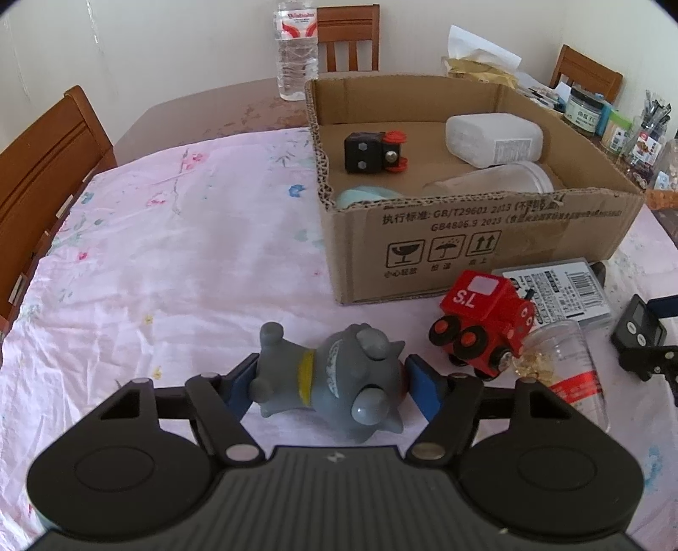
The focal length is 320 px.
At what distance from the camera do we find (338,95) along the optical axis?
30.5 centimetres

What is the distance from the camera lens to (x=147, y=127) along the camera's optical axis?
432 millimetres

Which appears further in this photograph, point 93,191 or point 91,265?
point 93,191

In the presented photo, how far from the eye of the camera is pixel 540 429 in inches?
2.37

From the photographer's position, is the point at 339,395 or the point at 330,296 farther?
the point at 330,296

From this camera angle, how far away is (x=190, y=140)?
0.36 metres

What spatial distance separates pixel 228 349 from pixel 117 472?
133 mm

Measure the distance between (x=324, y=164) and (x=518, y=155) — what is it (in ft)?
0.68

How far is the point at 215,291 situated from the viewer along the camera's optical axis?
20.1cm

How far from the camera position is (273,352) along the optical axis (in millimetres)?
133

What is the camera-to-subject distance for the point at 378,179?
0.805ft

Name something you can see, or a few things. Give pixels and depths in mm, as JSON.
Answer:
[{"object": "cardboard box", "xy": [479, 237], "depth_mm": 160}, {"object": "grey toy dog", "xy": [334, 381], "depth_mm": 120}]

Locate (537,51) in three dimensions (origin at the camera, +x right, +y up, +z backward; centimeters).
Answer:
(95.2, 109.9, -93.7)

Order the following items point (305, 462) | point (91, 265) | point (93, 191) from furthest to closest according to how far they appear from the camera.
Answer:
point (93, 191)
point (91, 265)
point (305, 462)

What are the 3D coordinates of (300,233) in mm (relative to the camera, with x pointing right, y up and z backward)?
(-26, 39, -235)

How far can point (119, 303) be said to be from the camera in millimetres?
197

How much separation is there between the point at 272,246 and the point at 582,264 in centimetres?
23.1

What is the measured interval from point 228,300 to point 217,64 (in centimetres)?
121.5
